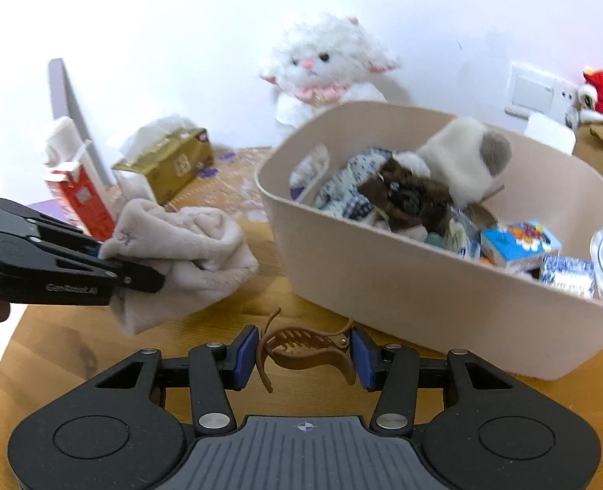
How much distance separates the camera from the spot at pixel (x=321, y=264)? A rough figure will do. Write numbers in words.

One hundred ninety-four millimetres

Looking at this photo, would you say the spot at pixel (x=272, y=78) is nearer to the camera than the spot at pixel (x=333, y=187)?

No

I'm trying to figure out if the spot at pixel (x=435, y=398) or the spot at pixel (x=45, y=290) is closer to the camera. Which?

The spot at pixel (x=45, y=290)

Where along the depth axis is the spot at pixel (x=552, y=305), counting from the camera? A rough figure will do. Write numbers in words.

One hundred twelve millimetres

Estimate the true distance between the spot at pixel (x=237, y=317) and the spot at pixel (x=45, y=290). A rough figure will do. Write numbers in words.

One hundred seventy-three millimetres

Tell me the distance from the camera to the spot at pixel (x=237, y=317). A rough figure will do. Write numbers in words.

Two hundred fifty-seven millimetres

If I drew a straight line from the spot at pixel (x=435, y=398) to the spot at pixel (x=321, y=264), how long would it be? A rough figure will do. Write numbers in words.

One hundred thirty-two millimetres

